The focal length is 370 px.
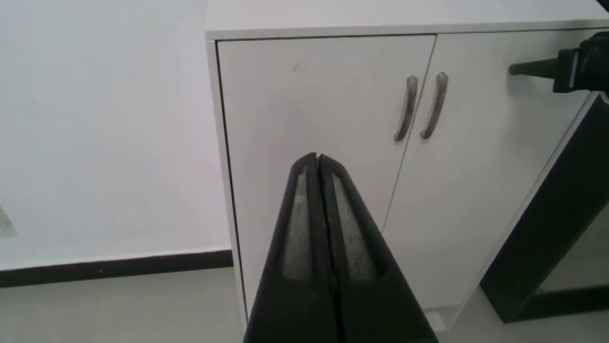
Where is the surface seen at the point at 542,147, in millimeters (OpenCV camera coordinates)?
(351, -35, 565)

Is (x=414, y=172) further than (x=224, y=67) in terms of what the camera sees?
Yes

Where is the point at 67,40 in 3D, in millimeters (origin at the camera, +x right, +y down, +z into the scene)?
(-398, -220, 608)

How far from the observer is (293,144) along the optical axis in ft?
1.533

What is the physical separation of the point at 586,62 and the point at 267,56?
1.047 ft

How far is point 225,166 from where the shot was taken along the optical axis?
457 mm

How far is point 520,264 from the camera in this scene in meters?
0.872

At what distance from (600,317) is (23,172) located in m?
1.450

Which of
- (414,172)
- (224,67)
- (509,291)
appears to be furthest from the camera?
(509,291)

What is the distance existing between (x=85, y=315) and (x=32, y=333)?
122 mm

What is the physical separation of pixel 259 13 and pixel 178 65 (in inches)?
12.25

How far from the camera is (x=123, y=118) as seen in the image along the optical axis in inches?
27.85

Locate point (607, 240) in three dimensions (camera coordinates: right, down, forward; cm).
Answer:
(61.0, 14.0, 77.3)

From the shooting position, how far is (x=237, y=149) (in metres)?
0.450

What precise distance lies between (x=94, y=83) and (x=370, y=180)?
51.9 centimetres

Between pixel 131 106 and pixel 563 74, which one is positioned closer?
pixel 563 74

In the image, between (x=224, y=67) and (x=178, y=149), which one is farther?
(x=178, y=149)

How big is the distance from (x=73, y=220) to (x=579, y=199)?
3.505 ft

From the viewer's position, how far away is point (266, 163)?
1.558 ft

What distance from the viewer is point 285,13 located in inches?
16.15

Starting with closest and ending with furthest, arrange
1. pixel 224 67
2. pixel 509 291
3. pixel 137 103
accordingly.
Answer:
1. pixel 224 67
2. pixel 137 103
3. pixel 509 291

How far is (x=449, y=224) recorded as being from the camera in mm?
646

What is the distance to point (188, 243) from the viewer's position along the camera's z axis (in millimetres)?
955
